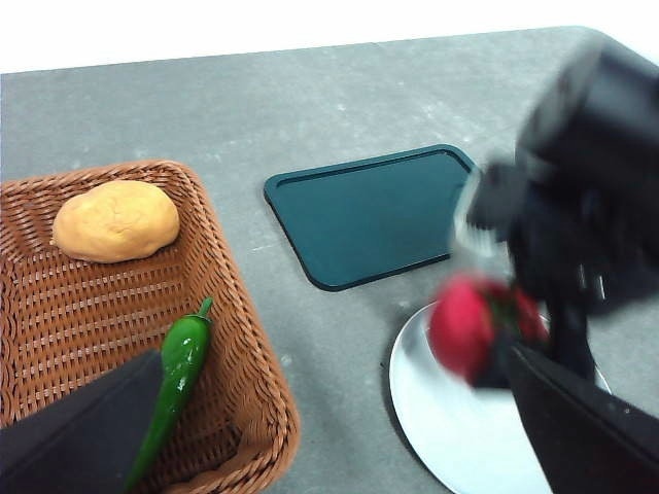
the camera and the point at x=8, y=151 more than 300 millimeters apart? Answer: Yes
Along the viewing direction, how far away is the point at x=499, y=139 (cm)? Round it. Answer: Approximately 67 centimeters.
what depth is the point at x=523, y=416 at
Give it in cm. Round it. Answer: That's 11 centimeters.
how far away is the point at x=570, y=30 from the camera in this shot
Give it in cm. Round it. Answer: Roughly 101 centimeters from the viewpoint.
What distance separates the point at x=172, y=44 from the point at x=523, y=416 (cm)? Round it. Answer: They're about 70 centimeters apart.
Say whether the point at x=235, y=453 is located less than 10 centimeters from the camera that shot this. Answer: No
